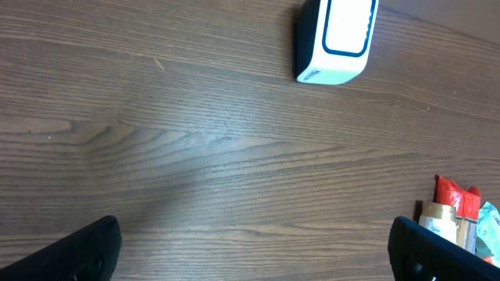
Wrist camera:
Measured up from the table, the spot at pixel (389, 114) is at 0.0 cm.
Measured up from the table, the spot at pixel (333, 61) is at 6.3 cm.
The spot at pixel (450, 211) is 4.4 cm above the table.
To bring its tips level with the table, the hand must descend 24.4 cm.
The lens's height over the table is 33.6 cm.
